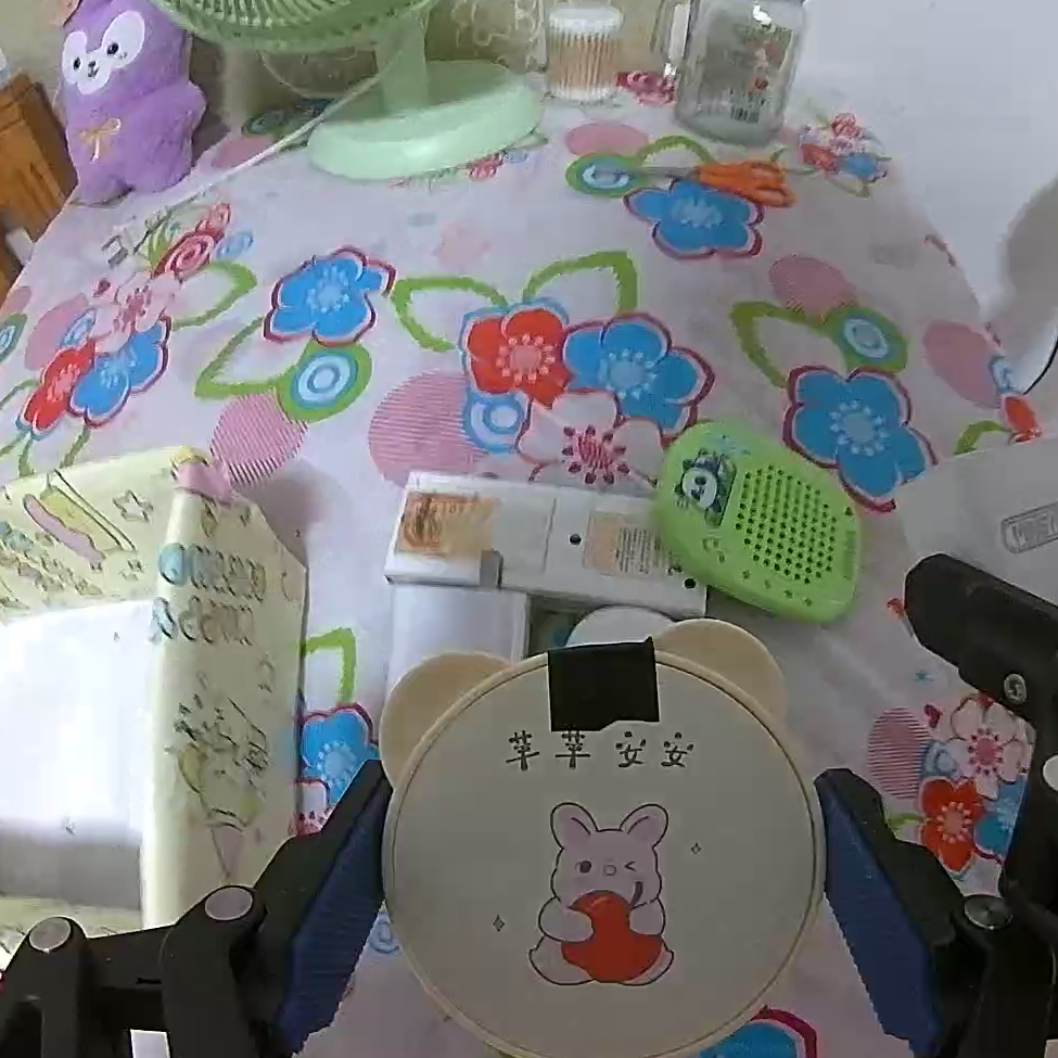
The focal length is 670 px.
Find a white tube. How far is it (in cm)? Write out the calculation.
Position in the image: (448, 624)
Edge pixels: (391, 642), (525, 647)
Span in pixels = sqrt((525 - 391)^2 + (647 - 642)^2) = 134 px
Real span: about 4.6 cm
Distance = focal length * real span / span in pixels = 670 * 4.6 / 134 = 23.0 cm
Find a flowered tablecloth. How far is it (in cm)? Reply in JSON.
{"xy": [486, 271], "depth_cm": 32.8}
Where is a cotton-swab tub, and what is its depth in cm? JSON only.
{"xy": [584, 54], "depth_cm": 37.0}
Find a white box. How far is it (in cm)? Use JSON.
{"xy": [63, 739], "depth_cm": 21.7}
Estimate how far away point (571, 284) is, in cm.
32.6
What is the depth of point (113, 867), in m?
0.20
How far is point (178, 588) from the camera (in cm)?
15.5
